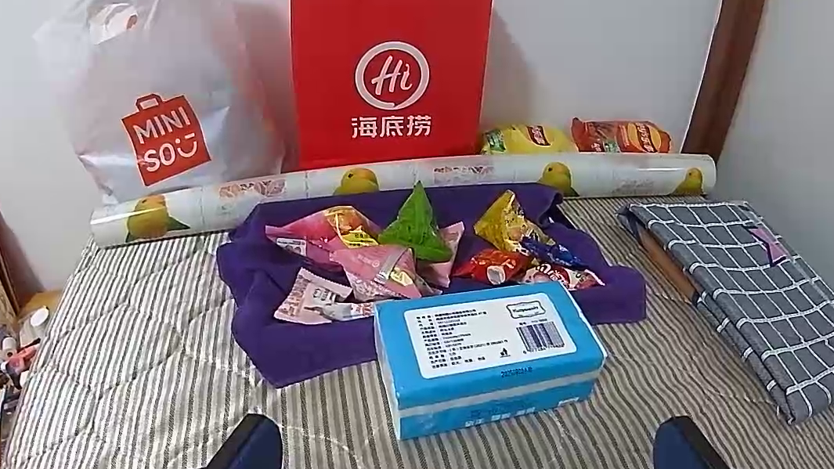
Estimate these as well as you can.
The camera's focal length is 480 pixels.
width of the blue tissue pack (mm) ... 98
the blue tissue pack length estimate (mm) ... 159
estimated 3D distance, the printed paper roll at pixel 583,174 to the red paper bag at pixel 387,48 (mm) ... 294
